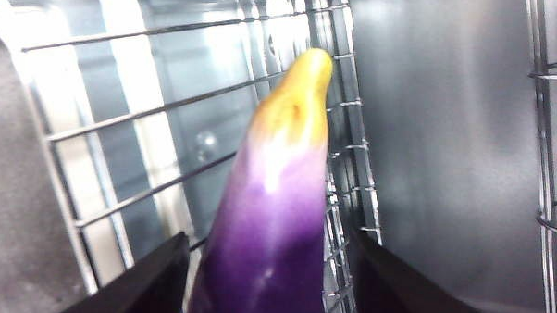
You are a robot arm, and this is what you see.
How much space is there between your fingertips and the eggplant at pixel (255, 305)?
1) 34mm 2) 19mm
2
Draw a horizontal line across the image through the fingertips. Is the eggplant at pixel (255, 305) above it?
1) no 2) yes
1
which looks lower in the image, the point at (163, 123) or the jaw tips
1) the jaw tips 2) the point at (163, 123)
1
